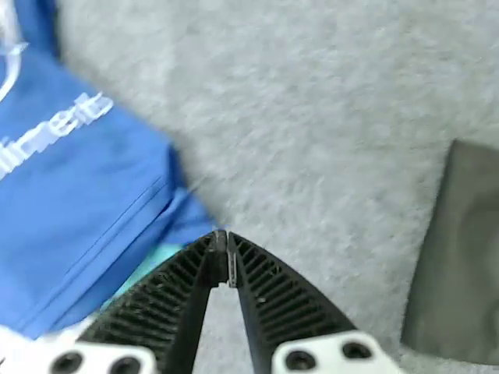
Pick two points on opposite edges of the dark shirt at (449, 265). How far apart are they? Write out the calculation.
Physical span ≈ 16.9 cm
Opposite edges: (449, 148), (449, 358)
Apparent span = 358 − 148 = 210 px
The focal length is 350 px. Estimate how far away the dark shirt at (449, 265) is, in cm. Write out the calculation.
Distance = focal length × physical span / apparent span = 350 × 16.9 / 210 = 28.2 cm
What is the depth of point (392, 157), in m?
0.271
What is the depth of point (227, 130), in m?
0.271
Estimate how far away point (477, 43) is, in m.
0.264
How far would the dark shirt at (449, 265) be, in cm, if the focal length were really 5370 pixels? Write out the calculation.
Distance = focal length × physical span / apparent span = 5370 × 16.9 / 210 = 432.2 cm
